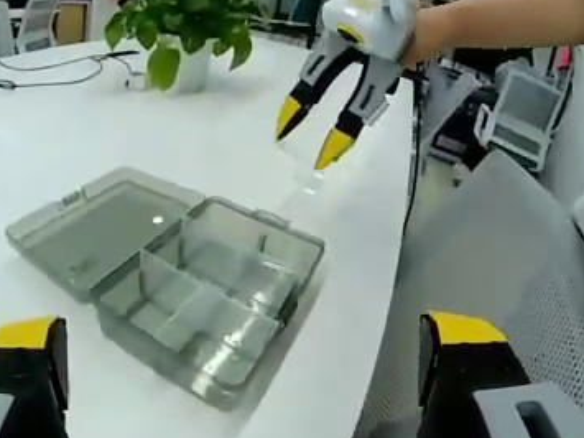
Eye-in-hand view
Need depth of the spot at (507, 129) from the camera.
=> About 1.968 metres from the camera.
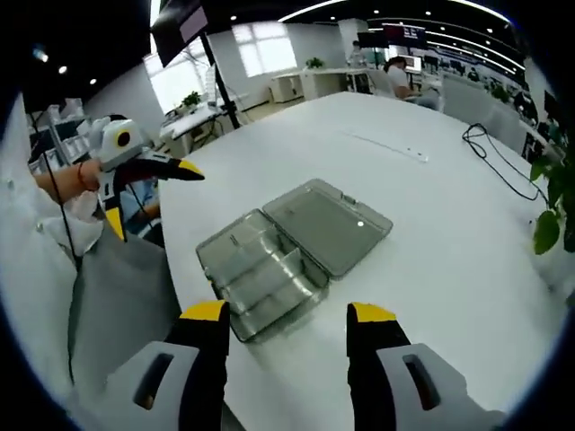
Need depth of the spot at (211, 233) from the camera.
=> About 0.339 metres from the camera.
